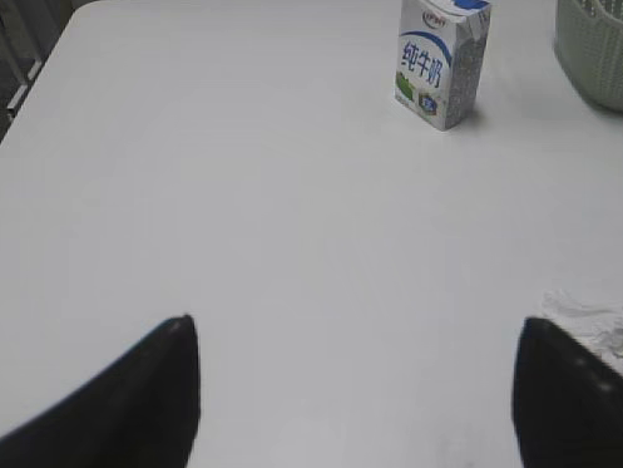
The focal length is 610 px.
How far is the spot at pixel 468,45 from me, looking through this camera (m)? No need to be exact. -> 0.46
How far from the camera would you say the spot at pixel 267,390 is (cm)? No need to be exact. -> 37
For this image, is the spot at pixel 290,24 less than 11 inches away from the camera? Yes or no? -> No.
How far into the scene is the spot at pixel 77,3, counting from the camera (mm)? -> 678
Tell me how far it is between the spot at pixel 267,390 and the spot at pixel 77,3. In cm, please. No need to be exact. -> 51
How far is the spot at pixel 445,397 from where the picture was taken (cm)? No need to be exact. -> 36
